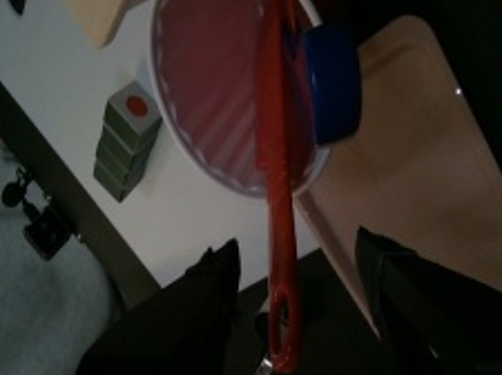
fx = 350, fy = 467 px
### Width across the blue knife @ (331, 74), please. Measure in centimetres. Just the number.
1.5

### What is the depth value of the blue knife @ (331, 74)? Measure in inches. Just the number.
3.7

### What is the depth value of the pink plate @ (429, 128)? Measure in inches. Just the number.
9.9

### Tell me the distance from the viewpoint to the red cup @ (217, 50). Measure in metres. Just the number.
0.218

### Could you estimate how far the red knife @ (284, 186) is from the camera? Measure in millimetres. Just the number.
157

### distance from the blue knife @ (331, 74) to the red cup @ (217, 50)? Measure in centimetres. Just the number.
14.2

